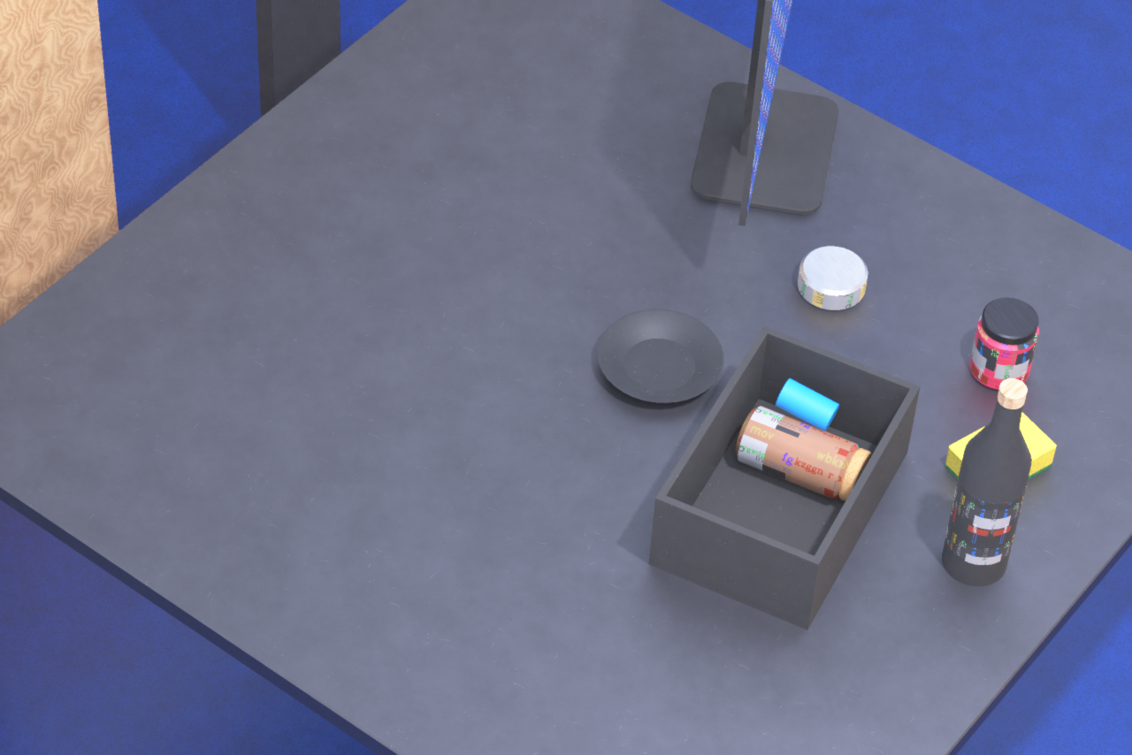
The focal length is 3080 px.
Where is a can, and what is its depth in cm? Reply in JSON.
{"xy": [832, 278], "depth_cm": 382.0}
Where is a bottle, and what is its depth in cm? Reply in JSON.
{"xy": [989, 494], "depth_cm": 342.8}
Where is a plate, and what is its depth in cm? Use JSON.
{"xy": [661, 355], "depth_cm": 376.3}
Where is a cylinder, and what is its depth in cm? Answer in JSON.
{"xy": [806, 404], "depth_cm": 359.8}
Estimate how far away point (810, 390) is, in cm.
361.0
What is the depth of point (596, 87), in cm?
408.4
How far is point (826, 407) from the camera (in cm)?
359.7
